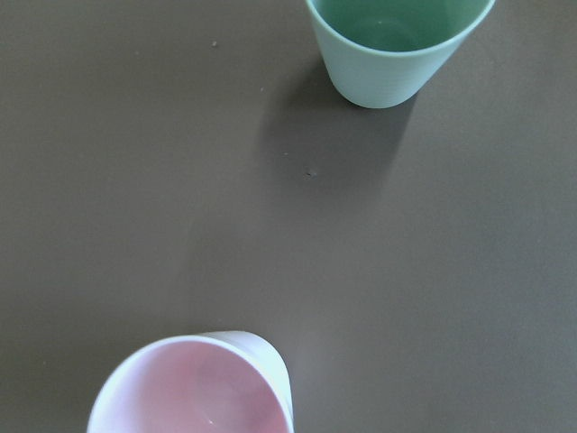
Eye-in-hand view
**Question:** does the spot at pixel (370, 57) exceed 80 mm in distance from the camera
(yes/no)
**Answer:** yes

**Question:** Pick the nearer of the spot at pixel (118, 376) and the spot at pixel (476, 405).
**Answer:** spot at pixel (118, 376)

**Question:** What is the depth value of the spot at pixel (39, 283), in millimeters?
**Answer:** 247

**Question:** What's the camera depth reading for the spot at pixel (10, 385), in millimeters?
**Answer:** 242

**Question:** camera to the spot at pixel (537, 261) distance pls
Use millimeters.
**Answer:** 221

